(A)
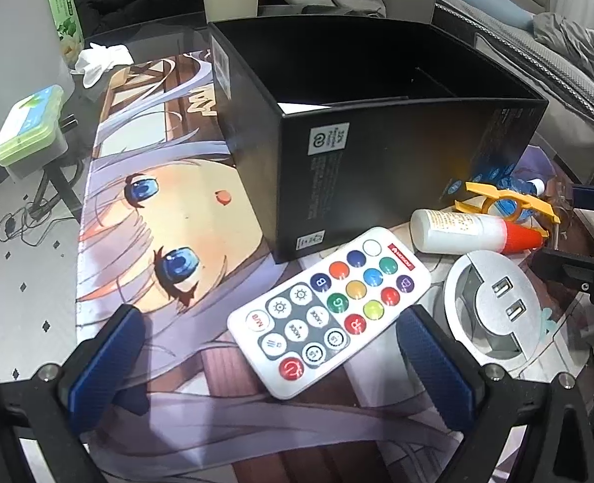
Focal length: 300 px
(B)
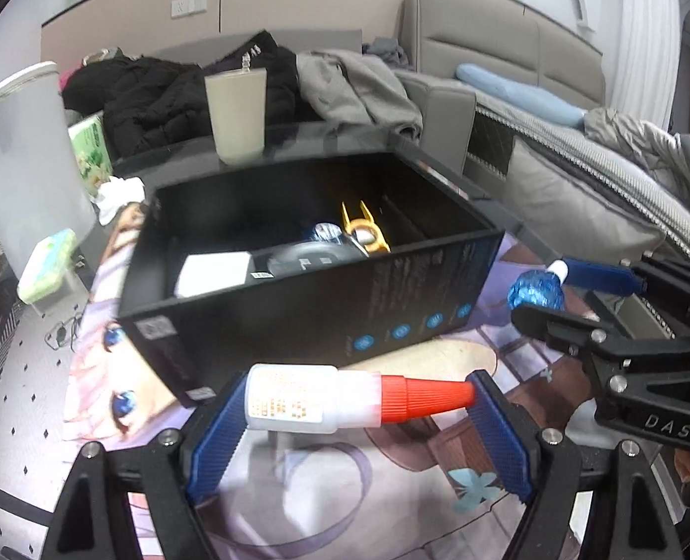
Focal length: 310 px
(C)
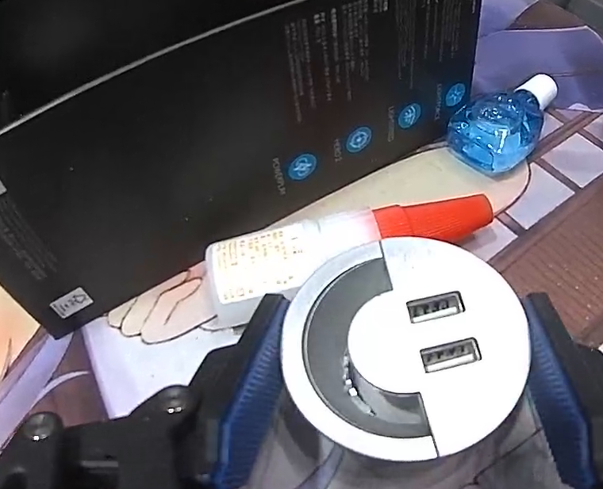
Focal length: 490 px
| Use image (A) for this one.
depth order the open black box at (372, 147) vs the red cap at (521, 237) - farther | the red cap |
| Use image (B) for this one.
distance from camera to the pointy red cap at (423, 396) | 101 millimetres |
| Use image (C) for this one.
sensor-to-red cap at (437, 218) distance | 135 millimetres |
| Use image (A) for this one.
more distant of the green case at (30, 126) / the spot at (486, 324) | the green case at (30, 126) |
